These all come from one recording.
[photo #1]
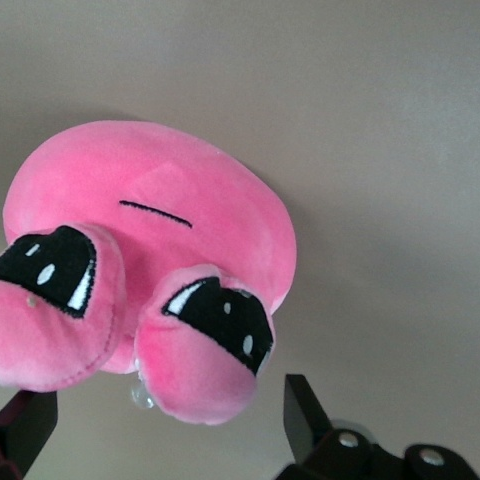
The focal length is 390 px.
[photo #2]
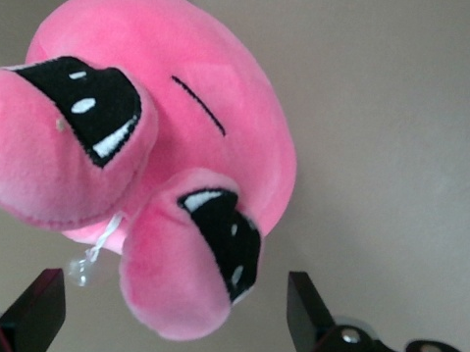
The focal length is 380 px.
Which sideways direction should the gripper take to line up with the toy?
left
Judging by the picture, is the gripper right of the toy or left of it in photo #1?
right
